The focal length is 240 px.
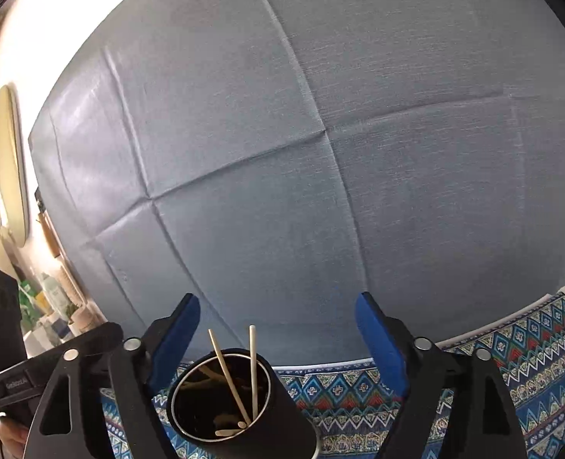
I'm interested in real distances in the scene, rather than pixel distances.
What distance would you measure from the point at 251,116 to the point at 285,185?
7.2 centimetres

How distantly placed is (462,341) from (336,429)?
0.219 m

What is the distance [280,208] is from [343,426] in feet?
0.928

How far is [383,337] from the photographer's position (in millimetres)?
83

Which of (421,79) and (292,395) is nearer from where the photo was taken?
(421,79)

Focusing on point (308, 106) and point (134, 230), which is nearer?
point (308, 106)

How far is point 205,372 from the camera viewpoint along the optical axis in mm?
202

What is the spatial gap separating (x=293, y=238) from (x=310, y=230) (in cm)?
2.0

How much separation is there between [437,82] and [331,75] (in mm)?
100

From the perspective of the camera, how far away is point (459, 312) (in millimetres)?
236

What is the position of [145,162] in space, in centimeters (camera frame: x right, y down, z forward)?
(-16.0, -7.9, 23.8)

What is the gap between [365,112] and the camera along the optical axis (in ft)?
0.581

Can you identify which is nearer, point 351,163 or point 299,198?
point 351,163

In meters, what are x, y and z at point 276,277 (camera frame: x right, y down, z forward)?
(-0.006, 0.053, 0.261)

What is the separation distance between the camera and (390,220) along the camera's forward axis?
210 mm

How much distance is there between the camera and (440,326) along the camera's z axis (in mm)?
251

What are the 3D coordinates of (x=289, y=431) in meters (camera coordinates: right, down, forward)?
(0.008, 0.179, 0.155)

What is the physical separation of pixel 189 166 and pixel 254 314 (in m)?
0.197

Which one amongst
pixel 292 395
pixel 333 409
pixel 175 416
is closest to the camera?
pixel 175 416

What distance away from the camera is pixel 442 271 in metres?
0.219

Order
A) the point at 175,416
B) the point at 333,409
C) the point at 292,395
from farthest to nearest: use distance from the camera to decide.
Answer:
the point at 292,395
the point at 333,409
the point at 175,416

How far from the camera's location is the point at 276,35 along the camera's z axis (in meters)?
0.163

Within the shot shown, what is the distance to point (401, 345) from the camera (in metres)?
0.073
